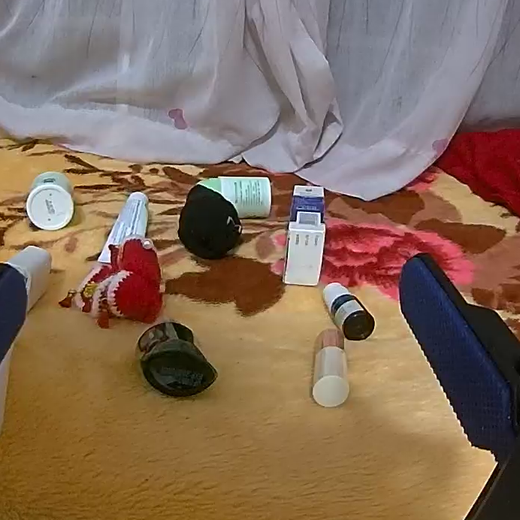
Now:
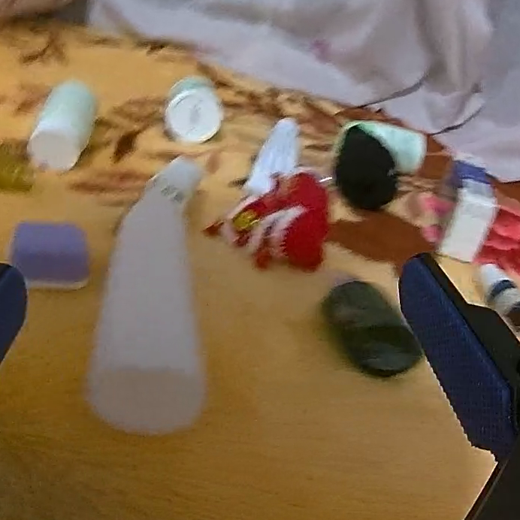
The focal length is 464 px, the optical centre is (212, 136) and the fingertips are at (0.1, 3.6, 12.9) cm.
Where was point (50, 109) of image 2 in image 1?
out of view
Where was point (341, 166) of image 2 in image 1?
[181, 225]
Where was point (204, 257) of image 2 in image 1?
[52, 325]
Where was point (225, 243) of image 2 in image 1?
[77, 311]
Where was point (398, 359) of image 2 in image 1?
[190, 379]
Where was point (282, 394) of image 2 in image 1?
[97, 422]
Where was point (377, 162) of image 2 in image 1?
[216, 214]
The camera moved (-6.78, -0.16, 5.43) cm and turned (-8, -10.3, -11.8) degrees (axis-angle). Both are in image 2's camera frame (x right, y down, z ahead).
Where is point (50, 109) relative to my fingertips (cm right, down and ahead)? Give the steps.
In image 1: out of view, so can't triangulate
Estimated depth ≈ 31.9 cm
Right of the camera ≈ -11.7 cm
Down from the camera ≈ -2.0 cm
Offset = (right, down, depth) − fingertips = (-11.7, -2.0, 31.9) − (0.1, 3.6, 12.9) = (-11.8, -5.6, 19.0) cm
Is that point where the fingertips would close? no
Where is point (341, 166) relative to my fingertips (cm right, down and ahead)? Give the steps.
In image 1: (181, 225)
Lens distortion: small
With the camera's turn undone = (181, 225) rotated by (8, 10.3, 11.8) degrees = (253, 160)
Parallax in x = 253 − 341 = -88 px
Pixels from centre = 253 − 212 = 41 px
Depth = (focal length × move right − pixels from centre × move ahead) ÷ parallax = (464 × (-6.78) − 41 × 5.43) ÷ (-88) = (-3145.92 − 222.63) ÷ (-88) = -3368.55 ÷ (-88) = 38.3 cm
Right of the camera ≈ 11.0 cm
Down from the camera ≈ 2.5 cm
Offset = (right, down, depth) − fingertips = (11.0, 2.5, 38.3) − (0.1, 3.6, 12.9) = (10.9, -1.1, 25.4) cm
Is that point where the fingertips would close? no
